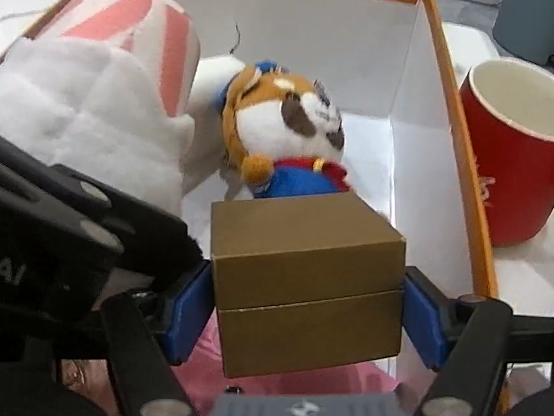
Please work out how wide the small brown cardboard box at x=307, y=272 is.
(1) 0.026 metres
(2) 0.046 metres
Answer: (2) 0.046 metres
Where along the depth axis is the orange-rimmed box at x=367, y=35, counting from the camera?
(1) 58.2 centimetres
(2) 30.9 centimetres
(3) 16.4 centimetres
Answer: (2) 30.9 centimetres
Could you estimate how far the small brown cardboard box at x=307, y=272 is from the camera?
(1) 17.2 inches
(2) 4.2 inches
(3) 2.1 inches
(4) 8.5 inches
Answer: (2) 4.2 inches
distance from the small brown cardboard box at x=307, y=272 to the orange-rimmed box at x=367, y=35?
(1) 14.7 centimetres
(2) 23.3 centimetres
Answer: (2) 23.3 centimetres
